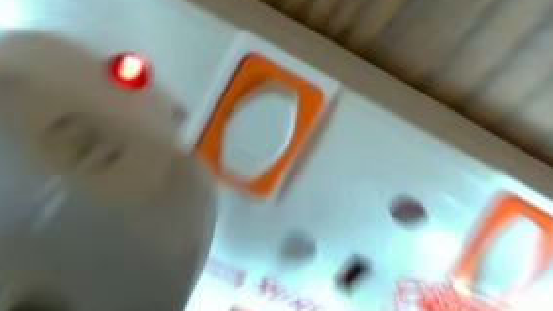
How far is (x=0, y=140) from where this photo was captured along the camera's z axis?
74mm

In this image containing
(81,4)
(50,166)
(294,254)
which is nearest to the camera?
(50,166)

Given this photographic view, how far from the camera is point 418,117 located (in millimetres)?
113

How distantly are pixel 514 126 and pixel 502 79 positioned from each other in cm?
1.2

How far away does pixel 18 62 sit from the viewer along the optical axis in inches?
3.74

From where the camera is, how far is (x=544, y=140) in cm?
13.4

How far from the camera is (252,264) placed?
0.387 ft

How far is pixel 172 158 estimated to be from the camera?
0.088 m

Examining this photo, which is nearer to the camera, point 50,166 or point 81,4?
point 50,166

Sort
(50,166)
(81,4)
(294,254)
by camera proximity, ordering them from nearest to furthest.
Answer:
(50,166) → (81,4) → (294,254)

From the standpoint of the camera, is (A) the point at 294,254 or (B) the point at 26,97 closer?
(B) the point at 26,97

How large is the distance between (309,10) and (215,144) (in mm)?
32

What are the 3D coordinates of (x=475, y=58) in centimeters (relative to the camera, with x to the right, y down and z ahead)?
(3.8, -1.9, 12.3)

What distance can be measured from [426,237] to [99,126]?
0.063 meters

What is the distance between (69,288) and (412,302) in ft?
0.234

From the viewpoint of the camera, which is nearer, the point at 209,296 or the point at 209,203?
the point at 209,203

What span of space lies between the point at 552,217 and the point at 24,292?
93 mm

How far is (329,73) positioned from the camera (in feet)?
0.348

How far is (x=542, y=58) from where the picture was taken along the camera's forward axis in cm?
12.3

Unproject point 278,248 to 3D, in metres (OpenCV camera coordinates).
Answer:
(0.000, 0.017, 0.116)

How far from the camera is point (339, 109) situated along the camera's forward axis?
0.349ft

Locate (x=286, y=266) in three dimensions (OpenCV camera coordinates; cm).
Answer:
(0.2, 2.0, 11.8)
